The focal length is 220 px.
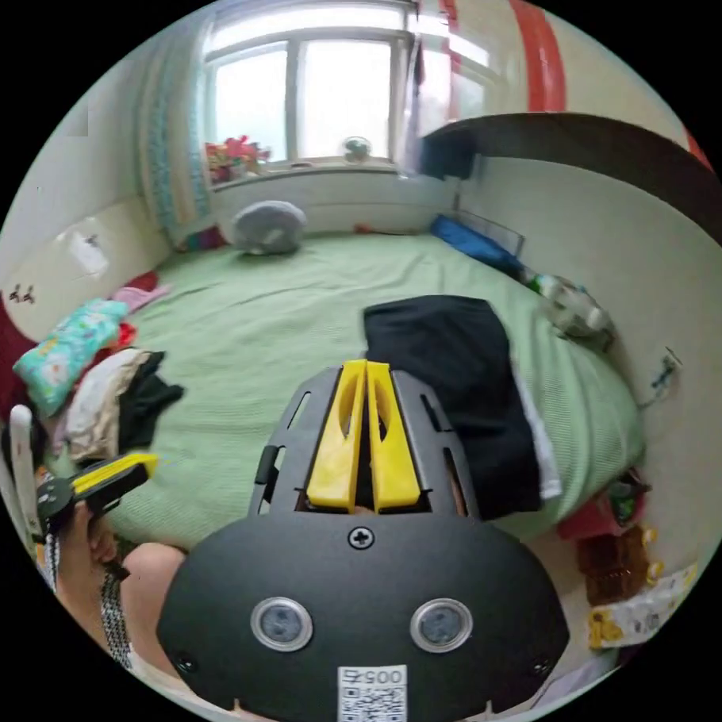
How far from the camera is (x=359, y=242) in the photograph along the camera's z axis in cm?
111.9

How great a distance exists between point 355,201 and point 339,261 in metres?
0.69

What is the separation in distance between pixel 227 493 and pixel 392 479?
1.090ft

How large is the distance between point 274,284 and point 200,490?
68.9 cm

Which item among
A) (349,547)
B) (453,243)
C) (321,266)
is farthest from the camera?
(453,243)

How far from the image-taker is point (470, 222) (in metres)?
1.19

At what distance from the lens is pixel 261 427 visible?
34.2 cm

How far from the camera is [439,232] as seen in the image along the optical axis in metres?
1.22

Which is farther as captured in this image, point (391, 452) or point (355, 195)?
point (355, 195)

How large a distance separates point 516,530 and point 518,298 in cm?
73.5

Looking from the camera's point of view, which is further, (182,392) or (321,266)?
(321,266)

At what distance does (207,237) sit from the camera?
1.19 metres

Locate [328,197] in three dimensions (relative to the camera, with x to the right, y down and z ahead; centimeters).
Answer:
(-21.8, -104.6, 118.7)

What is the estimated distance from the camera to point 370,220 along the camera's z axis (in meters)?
1.31

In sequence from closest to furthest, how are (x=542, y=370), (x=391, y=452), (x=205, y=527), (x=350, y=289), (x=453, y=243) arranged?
(x=391, y=452) < (x=205, y=527) < (x=542, y=370) < (x=350, y=289) < (x=453, y=243)

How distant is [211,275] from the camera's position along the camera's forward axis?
872 millimetres

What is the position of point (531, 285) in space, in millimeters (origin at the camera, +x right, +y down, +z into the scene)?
(796, -366, 819)

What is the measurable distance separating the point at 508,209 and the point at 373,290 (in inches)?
38.24

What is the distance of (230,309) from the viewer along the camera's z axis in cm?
62.1

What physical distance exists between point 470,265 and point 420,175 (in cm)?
71.9

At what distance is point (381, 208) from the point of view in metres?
1.26

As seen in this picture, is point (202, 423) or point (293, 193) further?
point (293, 193)

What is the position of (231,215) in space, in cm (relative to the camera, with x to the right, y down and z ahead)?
(-86.5, -96.7, 114.2)
